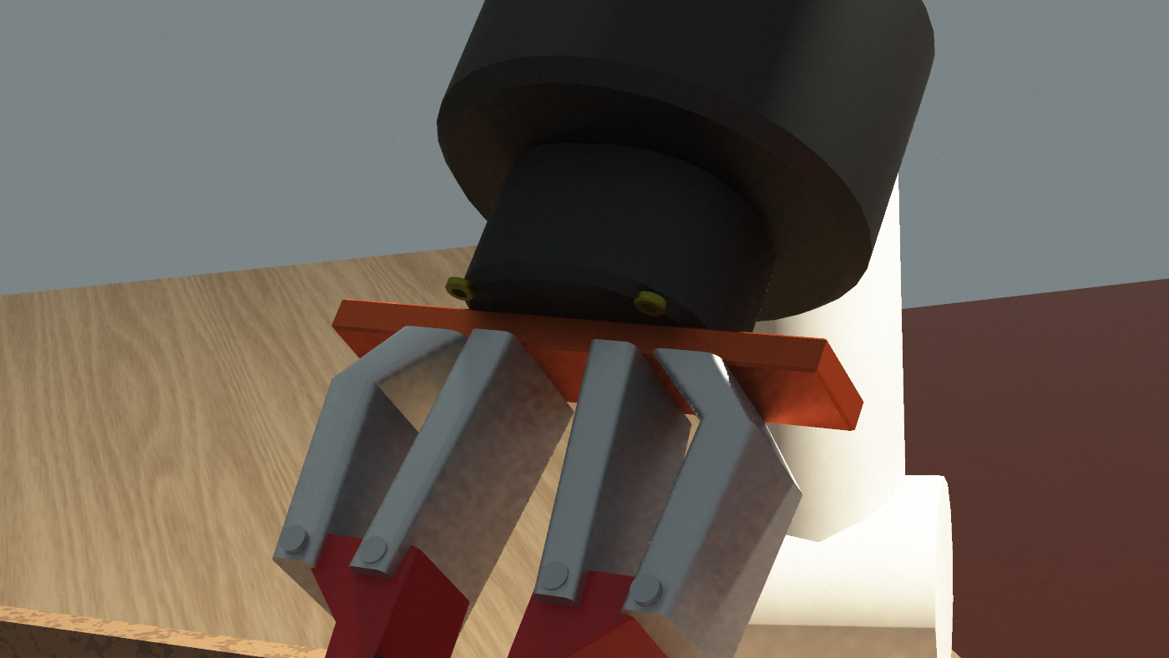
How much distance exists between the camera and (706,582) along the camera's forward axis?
0.358 meters

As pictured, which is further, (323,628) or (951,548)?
(323,628)

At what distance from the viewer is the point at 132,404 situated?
164.0cm

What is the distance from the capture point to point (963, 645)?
3.514m

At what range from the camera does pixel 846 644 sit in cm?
77.5

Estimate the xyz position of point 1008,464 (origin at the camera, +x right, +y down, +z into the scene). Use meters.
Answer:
(0.737, 0.236, 4.334)

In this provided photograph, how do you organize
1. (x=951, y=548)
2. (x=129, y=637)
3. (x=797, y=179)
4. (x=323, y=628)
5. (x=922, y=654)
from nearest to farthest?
1. (x=797, y=179)
2. (x=129, y=637)
3. (x=922, y=654)
4. (x=951, y=548)
5. (x=323, y=628)

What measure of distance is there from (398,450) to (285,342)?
4.575 ft

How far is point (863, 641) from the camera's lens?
0.774 metres

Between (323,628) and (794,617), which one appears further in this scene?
(323,628)

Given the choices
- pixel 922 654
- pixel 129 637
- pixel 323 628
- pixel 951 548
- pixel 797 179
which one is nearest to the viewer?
pixel 797 179

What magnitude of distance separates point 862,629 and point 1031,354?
14.319 ft

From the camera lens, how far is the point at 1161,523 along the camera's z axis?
397.6cm

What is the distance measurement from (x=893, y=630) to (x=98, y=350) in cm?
112.2

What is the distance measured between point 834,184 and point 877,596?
40.1cm

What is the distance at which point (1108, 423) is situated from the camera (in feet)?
14.902

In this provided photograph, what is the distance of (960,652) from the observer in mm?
3486

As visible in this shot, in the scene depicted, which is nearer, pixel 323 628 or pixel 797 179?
pixel 797 179

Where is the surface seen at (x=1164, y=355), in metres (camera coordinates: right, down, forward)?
(1.161, 0.053, 4.989)

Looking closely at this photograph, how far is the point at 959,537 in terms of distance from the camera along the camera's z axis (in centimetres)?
397.0

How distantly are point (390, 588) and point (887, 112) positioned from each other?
0.359 ft

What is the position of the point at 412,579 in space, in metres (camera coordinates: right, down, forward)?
(-0.026, 0.038, 0.376)

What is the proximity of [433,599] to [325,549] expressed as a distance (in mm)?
18
